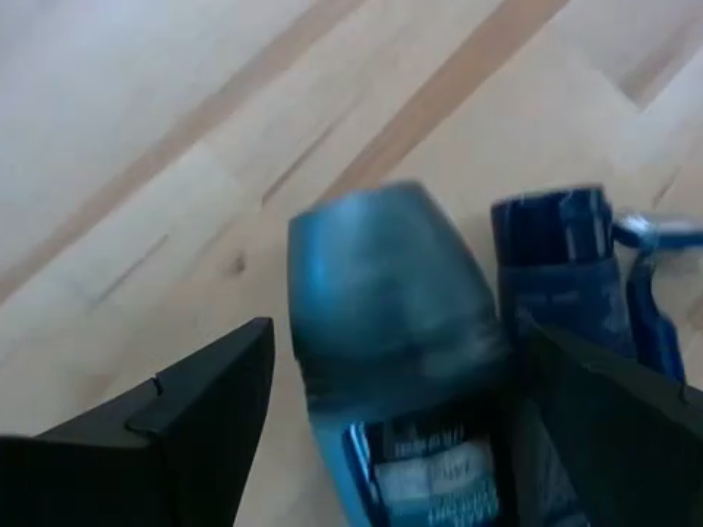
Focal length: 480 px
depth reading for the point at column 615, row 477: 7.4 cm.
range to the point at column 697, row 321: 14.3 cm.
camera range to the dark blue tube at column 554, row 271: 11.2 cm.
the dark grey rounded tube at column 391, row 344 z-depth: 9.1 cm.
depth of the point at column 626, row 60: 15.6 cm.
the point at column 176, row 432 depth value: 6.2 cm.
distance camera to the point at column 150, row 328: 12.3 cm.
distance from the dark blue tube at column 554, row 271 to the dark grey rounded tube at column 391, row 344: 4.7 cm.
